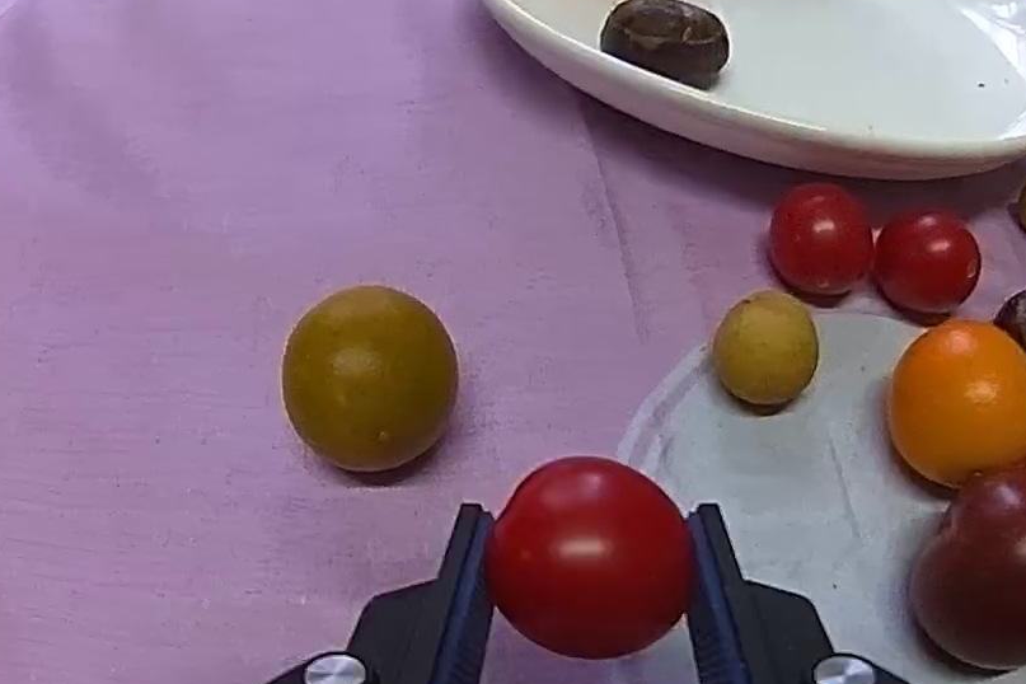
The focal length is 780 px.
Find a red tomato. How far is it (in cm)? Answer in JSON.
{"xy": [586, 553], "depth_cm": 10.3}
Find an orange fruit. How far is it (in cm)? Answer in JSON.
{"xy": [961, 392], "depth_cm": 15.6}
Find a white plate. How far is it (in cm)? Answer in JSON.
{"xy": [884, 54], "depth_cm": 28.8}
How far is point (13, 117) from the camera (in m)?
0.233
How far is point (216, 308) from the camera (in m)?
0.190
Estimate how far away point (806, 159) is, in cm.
21.2
